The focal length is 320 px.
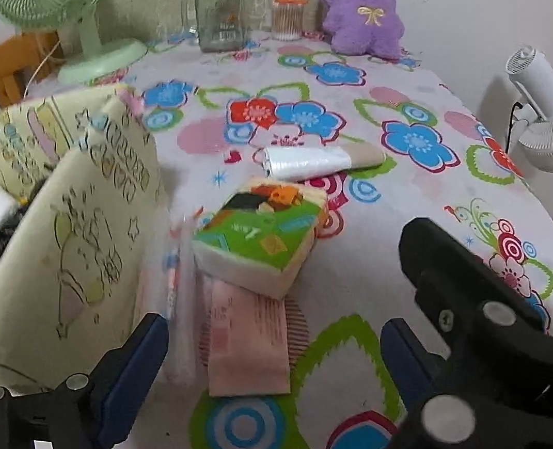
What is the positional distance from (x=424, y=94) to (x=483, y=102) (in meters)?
0.461

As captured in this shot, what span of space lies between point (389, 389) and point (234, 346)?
82 millimetres

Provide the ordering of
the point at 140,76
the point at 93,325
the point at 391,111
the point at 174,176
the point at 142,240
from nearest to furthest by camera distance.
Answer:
the point at 93,325 → the point at 142,240 → the point at 174,176 → the point at 391,111 → the point at 140,76

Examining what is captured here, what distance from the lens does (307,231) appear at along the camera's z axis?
0.165 meters

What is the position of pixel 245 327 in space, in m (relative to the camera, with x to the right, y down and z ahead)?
(-0.015, 0.051, 0.152)

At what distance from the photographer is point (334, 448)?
119 mm

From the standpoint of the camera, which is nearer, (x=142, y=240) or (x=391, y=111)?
(x=142, y=240)

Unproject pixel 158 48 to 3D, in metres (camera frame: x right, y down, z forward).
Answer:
(-0.212, -0.320, 0.482)

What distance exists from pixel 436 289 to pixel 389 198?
17.3 centimetres

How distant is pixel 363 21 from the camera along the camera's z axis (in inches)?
16.00

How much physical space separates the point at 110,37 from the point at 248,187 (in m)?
0.585

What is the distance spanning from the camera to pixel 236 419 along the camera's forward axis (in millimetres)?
129

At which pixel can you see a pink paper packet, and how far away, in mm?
[248, 336], 149 mm

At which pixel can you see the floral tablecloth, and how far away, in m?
[372,285], 0.179 m

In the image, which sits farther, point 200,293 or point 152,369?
point 200,293

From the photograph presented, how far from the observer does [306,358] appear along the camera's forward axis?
150mm

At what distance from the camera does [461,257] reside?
6.6 cm

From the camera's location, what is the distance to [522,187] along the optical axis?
0.247m

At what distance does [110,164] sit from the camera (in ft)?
0.417
